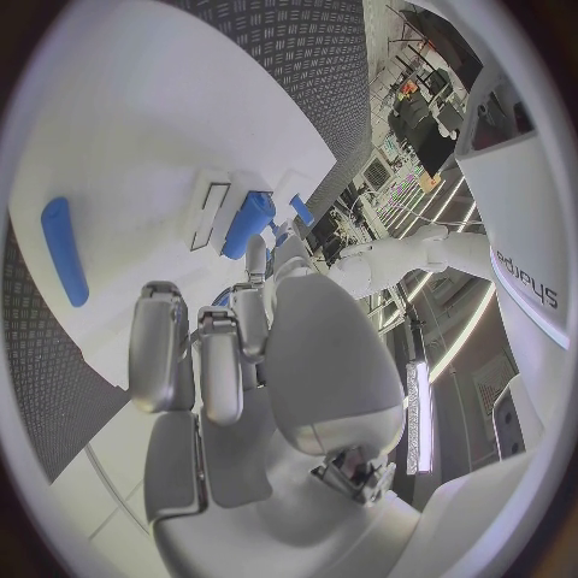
Q: So how far away from us is the point at x=217, y=149 in this picture? Tell me briefly.
A: Somewhere near 83 millimeters.
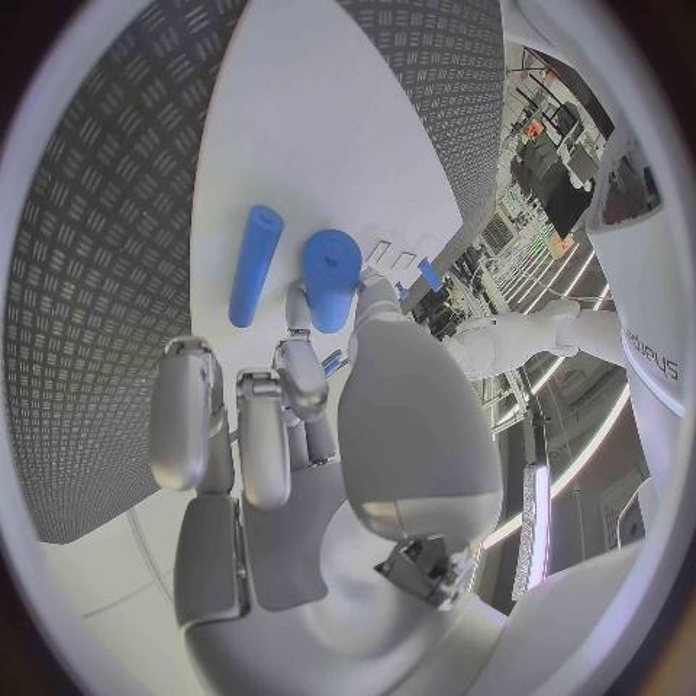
Q: So how far away from us is the point at x=295, y=266 in this picture? Tell me briefly.
A: Somewhere near 109 millimeters.
